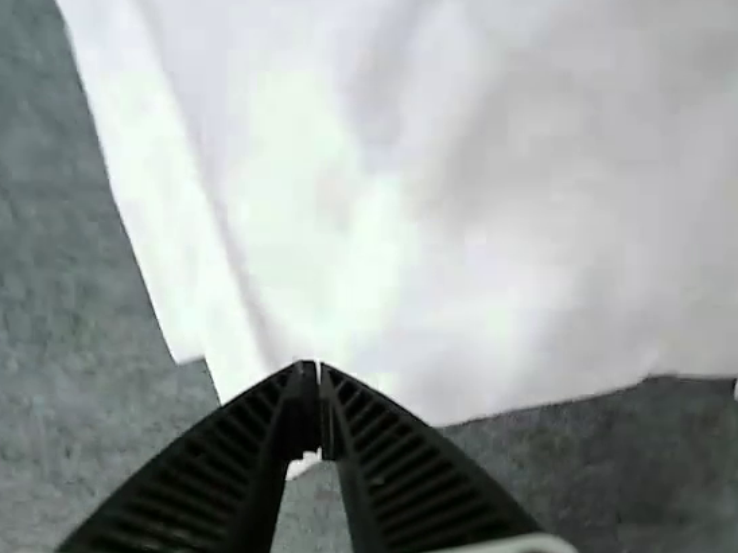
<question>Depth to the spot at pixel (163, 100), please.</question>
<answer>0.169 metres</answer>
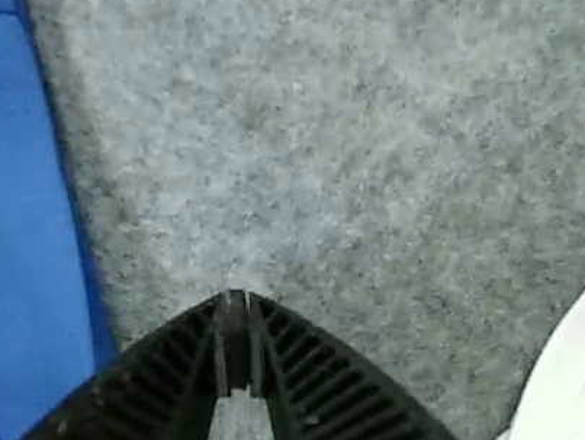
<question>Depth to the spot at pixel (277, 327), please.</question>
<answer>0.117 metres</answer>
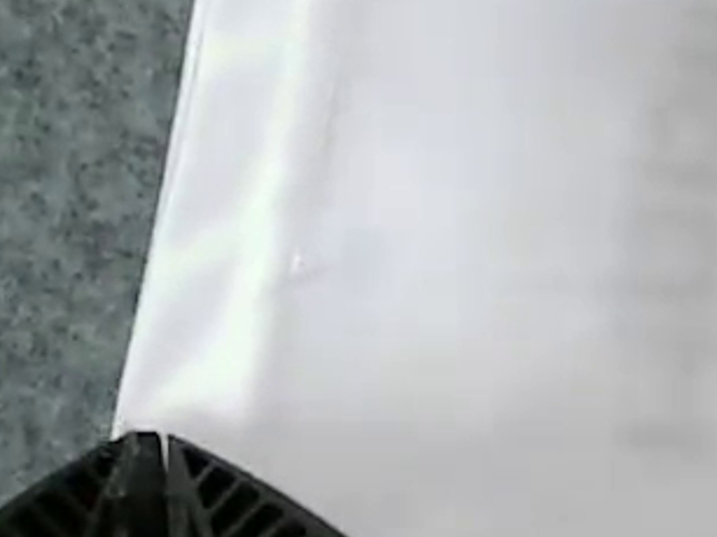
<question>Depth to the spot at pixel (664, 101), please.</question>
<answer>0.153 metres</answer>
